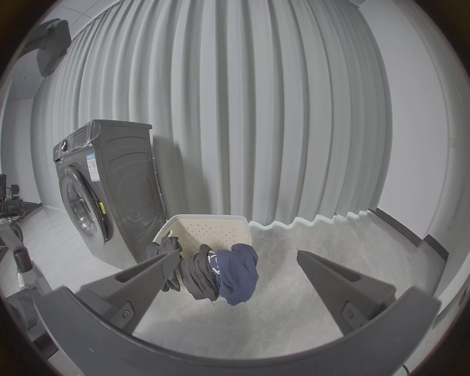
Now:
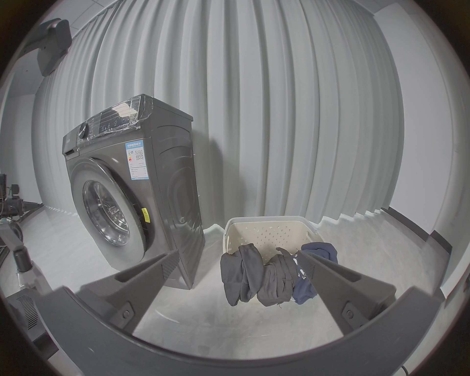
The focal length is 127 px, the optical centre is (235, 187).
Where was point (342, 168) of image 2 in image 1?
[313, 166]
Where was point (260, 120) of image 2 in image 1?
[215, 122]
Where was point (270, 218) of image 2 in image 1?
[214, 217]
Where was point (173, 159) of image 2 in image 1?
[124, 164]
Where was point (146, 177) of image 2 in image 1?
[98, 179]
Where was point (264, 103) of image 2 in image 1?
[219, 104]
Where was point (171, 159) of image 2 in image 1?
[122, 165]
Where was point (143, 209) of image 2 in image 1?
[101, 203]
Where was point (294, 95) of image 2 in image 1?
[253, 93]
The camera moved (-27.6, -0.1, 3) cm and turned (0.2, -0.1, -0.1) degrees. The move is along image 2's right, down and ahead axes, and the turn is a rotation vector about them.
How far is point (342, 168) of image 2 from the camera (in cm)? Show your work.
Same point in image 1: (313, 166)
Lens distortion: too large to triangulate
Depth ≈ 87.0 cm
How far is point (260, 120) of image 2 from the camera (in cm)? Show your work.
Same point in image 1: (215, 122)
Lens distortion: too large to triangulate
Depth ≈ 71.5 cm
